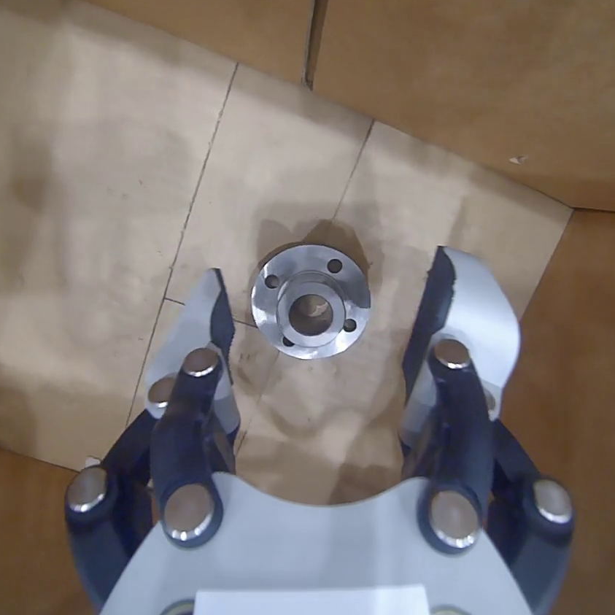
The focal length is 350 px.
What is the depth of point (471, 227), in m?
0.165
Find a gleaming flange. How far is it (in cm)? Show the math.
Position in the image: (311, 308)
Opposite edges: (269, 259), (353, 343)
Size in pixels = √((353 − 269)² + (343 − 259)²) = 119 px
True size ≈ 5.4 cm
Depth = focal length × true size ÷ size in pixels = 350 × 5.4 ÷ 119 = 15.9 cm
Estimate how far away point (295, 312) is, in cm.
16.3
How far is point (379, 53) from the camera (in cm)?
8.6
